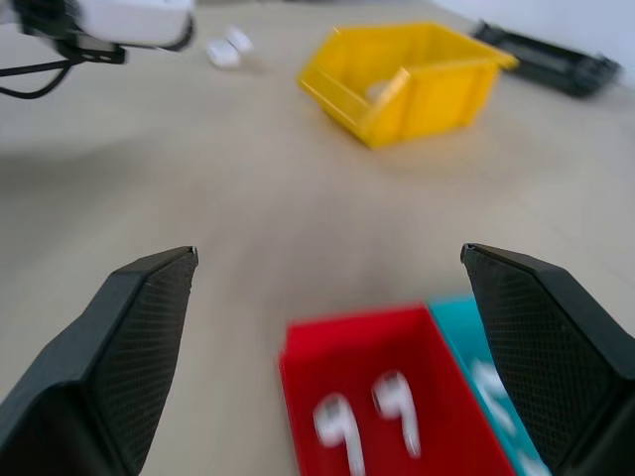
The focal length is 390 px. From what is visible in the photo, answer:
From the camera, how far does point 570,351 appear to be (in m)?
0.063

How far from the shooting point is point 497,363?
0.086 m

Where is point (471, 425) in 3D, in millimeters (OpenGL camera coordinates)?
(74, -88, -180)

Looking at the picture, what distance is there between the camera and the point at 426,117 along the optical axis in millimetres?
377

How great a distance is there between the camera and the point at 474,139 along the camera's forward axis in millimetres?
428

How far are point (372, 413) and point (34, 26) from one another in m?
0.286

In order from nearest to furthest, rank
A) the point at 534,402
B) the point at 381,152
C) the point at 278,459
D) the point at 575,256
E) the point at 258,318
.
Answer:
1. the point at 534,402
2. the point at 278,459
3. the point at 258,318
4. the point at 575,256
5. the point at 381,152

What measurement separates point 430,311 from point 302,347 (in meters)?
0.069

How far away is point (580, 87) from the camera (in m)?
0.532

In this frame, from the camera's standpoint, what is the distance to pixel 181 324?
0.091 meters

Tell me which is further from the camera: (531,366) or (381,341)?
(381,341)

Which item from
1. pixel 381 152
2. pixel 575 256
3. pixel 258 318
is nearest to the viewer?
pixel 258 318

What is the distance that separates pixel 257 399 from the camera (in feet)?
0.640

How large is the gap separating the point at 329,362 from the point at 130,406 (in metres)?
0.155

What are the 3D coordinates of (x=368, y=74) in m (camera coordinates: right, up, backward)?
(0.065, 0.187, -0.446)

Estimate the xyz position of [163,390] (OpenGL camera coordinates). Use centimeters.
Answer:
(-2.9, -3.0, -7.7)

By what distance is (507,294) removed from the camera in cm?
8.2

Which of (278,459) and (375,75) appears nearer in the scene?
(278,459)

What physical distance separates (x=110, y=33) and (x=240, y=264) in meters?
0.146

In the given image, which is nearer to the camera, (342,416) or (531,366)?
(531,366)

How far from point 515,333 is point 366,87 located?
0.423 meters

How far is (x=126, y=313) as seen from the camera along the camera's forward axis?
0.065m

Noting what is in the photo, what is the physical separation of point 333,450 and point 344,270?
11.5cm
